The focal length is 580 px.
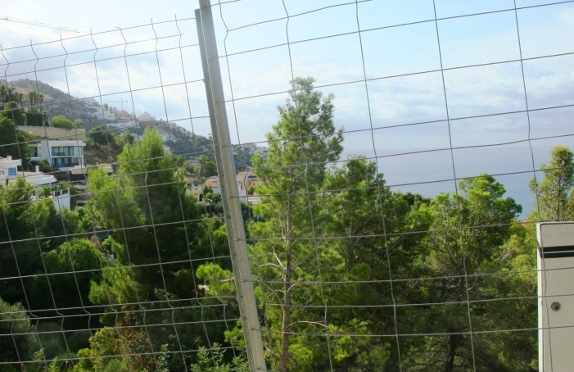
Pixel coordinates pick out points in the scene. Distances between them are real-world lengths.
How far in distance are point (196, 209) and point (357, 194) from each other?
3605 millimetres

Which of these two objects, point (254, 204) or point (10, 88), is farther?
point (254, 204)

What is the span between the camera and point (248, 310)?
2.11 meters

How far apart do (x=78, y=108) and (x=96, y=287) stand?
1009 cm

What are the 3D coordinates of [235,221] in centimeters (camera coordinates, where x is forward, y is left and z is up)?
(207, 18, -13)

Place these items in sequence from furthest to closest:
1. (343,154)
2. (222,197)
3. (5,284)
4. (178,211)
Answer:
(5,284) → (178,211) → (343,154) → (222,197)

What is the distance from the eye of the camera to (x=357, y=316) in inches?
489

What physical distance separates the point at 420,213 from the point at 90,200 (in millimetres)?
8563

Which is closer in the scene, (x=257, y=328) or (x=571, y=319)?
(x=257, y=328)

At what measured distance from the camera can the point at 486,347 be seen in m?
13.8

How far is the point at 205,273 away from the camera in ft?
34.7

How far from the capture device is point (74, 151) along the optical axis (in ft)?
12.5

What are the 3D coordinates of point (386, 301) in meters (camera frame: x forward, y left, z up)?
(12.14, -2.09, -2.42)

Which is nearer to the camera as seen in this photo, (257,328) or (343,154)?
(257,328)

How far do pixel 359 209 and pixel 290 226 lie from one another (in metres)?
1.13

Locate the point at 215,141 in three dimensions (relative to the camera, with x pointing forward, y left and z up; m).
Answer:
(2.07, 0.25, 0.16)

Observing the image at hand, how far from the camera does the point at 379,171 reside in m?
2.18

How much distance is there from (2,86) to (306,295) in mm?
6468

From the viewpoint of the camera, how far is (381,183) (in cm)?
224

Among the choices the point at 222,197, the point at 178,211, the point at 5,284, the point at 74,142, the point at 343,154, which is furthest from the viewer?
the point at 5,284

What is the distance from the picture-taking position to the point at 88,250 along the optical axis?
10.5 metres

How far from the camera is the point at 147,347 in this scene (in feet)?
40.1

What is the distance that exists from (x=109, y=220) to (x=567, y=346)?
406 centimetres
